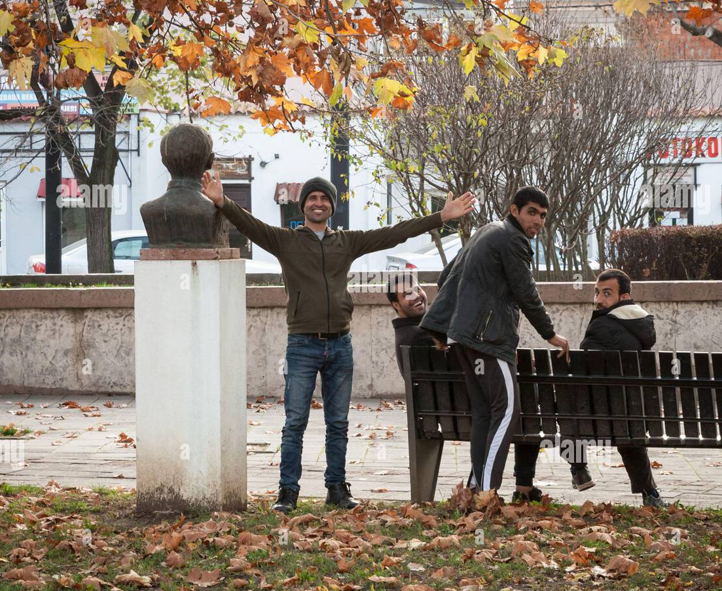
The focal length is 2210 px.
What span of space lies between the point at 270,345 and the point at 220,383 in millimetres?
12232

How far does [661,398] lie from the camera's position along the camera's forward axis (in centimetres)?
1257

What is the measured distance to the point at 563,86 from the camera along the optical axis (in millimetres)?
28952

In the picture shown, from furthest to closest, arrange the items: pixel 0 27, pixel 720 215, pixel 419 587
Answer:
pixel 720 215, pixel 0 27, pixel 419 587

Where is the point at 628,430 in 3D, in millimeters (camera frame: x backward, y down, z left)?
(-12512, 767, -1511)

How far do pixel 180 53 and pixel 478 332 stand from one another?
14.4 feet

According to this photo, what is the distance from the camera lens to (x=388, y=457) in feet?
56.6

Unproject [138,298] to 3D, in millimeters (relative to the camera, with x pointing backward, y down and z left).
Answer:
(-12106, 14, 1215)

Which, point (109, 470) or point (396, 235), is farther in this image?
point (109, 470)

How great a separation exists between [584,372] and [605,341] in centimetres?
85

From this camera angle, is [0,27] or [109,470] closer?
[0,27]

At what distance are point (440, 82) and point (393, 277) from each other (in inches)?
543

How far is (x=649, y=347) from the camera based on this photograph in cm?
1351

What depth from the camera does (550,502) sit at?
1298 cm

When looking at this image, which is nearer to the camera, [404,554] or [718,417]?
[404,554]

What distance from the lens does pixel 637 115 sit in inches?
1285

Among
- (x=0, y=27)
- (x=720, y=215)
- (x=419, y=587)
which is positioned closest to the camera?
(x=419, y=587)

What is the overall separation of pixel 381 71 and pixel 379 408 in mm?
9241

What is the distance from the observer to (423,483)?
13.1 m

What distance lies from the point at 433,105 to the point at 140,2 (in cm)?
1575

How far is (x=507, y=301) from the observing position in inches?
486

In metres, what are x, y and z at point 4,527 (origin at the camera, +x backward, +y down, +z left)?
(-11.56, 1.21, 1.86)

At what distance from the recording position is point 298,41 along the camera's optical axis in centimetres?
1266
